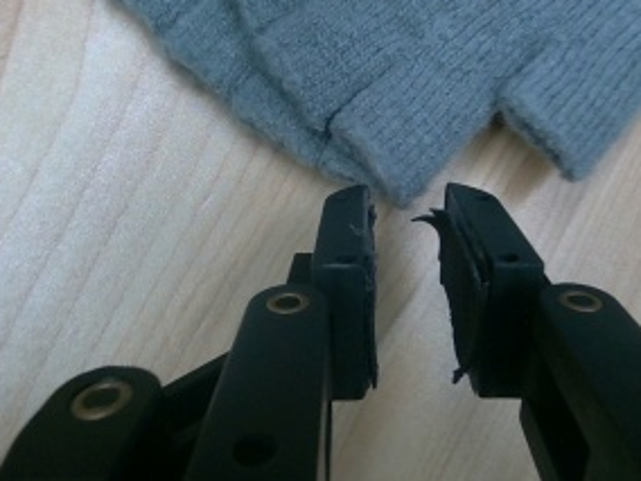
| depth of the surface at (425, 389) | 5 inches |
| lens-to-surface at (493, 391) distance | 3 inches |
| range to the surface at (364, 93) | 5 inches |
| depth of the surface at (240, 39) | 5 inches |
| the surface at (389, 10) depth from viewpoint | 5 inches |
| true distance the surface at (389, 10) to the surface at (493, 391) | 4 inches |
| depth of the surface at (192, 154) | 5 inches |
